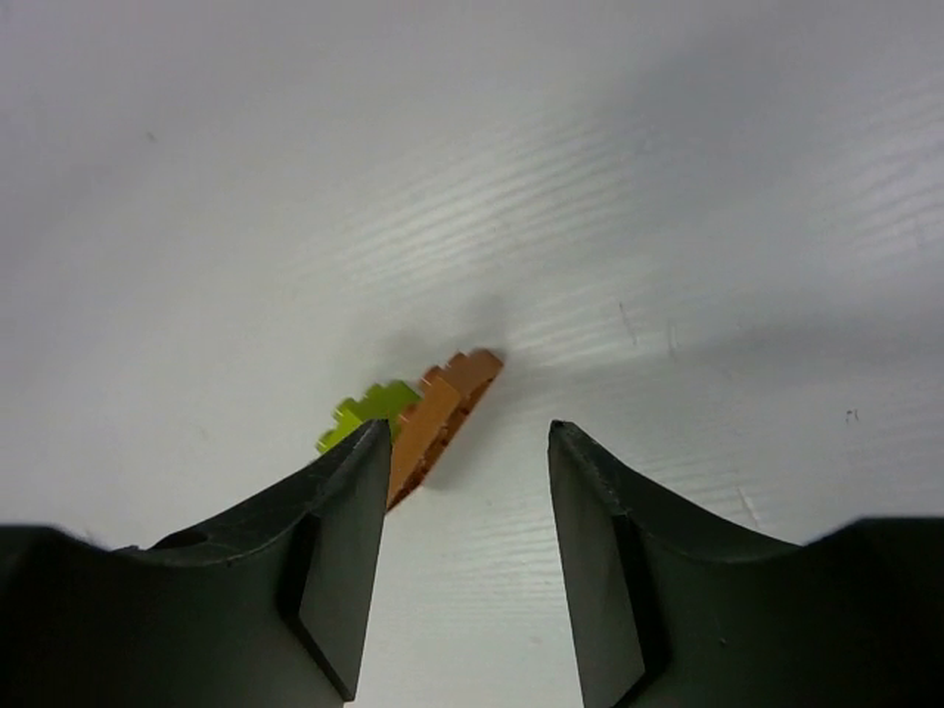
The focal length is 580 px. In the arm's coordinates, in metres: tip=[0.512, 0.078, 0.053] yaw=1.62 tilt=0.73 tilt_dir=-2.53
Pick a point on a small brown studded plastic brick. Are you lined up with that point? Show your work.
Small brown studded plastic brick: at (457, 387)
Going straight down, the gripper lands at: (528, 384)
Offset right in the image ≈ -0.014 m
Offset up in the image ≈ 0.005 m
Image right, in the arm's axes = (cos(yaw), sin(yaw)) = (cos(1.62), sin(1.62)) = (-0.049, 0.999)
Image up, in the arm's axes = (-sin(yaw), cos(yaw)) = (-0.999, -0.049)
Move = offset right · image right + offset up · image up = -0.014 · (-0.049, 0.999) + 0.005 · (-0.999, -0.049) = (-0.004, -0.014) m
Target = tip + move = (0.512, 0.078) + (-0.004, -0.014) = (0.508, 0.064) m
Length of the move = √((-0.004)² + (-0.014)²) = 0.015 m
Lined up (within 0.02 m)? 0.015 < 0.02, so yes
